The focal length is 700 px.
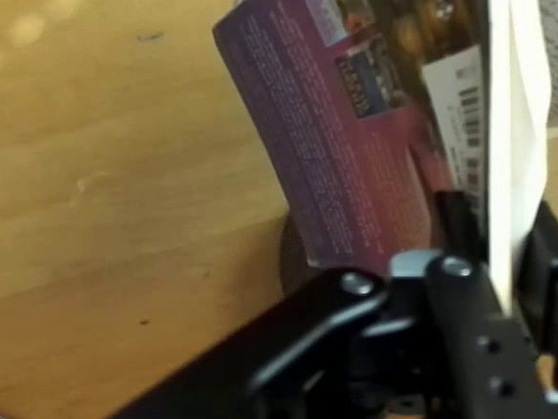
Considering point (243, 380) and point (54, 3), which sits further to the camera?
point (54, 3)

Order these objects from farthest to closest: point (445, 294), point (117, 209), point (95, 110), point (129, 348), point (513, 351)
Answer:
point (129, 348), point (117, 209), point (95, 110), point (445, 294), point (513, 351)

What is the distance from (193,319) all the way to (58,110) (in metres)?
0.16

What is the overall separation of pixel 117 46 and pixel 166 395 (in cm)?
31.9

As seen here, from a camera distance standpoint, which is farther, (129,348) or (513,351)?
(129,348)

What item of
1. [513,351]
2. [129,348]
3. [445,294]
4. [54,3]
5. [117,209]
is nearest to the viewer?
[513,351]

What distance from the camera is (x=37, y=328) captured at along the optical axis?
47.4cm

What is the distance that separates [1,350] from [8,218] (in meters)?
0.10

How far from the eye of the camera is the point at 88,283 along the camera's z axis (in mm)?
457

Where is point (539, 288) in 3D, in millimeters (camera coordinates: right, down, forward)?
(52, 16, 136)

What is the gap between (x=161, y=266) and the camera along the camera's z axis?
0.45 metres

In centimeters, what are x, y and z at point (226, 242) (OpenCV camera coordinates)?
(-3.2, 2.0, 44.3)

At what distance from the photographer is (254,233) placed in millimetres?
439

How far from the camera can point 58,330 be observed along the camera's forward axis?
0.47 meters

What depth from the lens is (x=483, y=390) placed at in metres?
0.09

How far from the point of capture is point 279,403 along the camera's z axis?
10.0cm

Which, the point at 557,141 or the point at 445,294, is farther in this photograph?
the point at 557,141

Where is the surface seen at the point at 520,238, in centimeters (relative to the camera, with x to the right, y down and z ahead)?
(5.1, 0.6, 14.5)

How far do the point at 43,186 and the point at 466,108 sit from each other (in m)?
0.32

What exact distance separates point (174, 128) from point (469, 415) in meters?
0.34

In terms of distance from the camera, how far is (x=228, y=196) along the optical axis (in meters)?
0.43

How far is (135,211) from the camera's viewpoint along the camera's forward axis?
17.08 inches

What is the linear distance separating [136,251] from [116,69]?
0.377ft
